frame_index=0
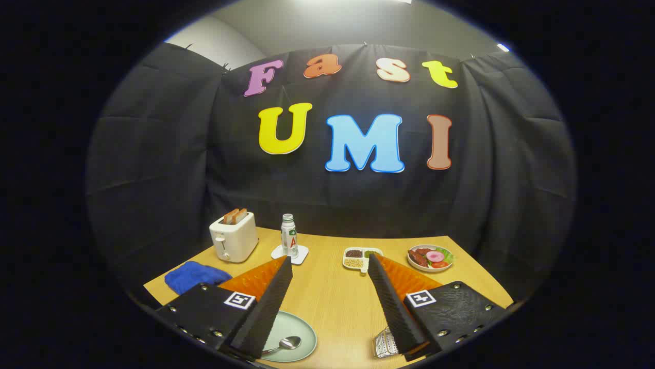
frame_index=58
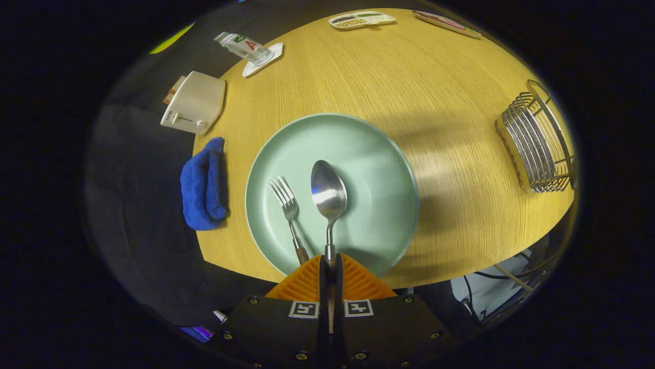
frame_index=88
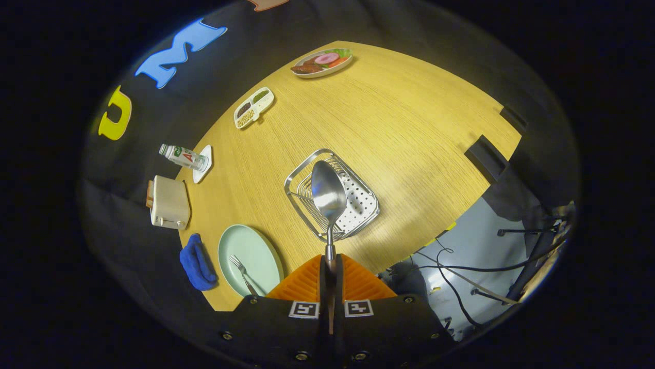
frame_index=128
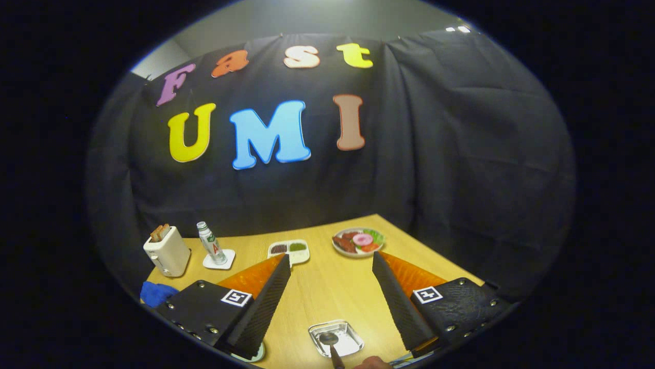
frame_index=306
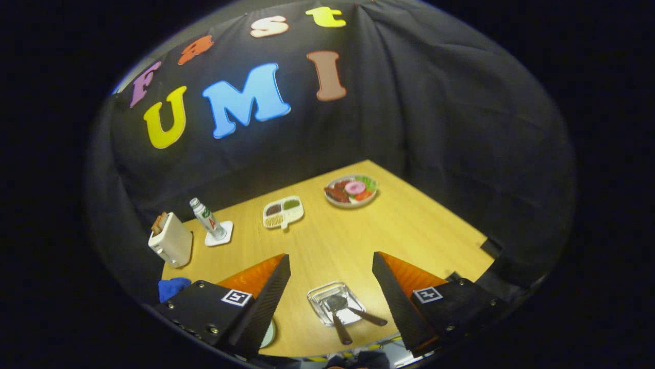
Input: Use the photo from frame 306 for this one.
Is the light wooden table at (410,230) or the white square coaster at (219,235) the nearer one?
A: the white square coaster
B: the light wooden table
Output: B
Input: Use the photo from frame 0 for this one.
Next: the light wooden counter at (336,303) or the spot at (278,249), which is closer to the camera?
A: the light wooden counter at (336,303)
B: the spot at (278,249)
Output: A
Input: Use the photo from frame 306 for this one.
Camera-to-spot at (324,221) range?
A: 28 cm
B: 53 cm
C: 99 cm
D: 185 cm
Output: B
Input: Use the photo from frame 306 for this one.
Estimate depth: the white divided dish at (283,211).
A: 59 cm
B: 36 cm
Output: A
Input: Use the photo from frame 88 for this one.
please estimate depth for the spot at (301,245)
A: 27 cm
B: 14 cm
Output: A
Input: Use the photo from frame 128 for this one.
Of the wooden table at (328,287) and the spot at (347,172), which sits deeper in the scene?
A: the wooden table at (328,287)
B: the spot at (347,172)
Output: B
